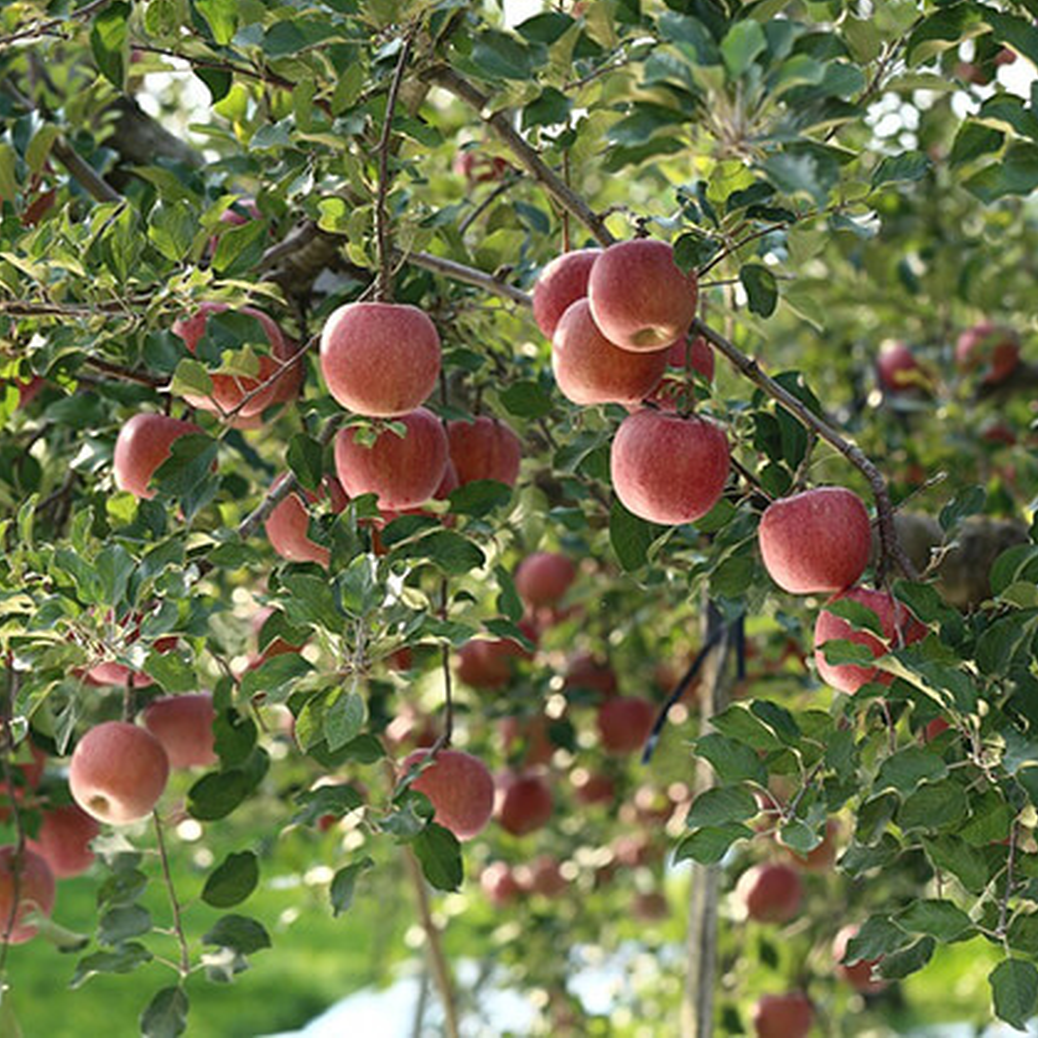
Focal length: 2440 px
(1) In the real world, how wide is the ripe red apple near 380,357?
Solution: 0.08 metres
(2) I'd like the distance from the camera to the ripe red apple near 380,357.
Solution: 1.63 metres
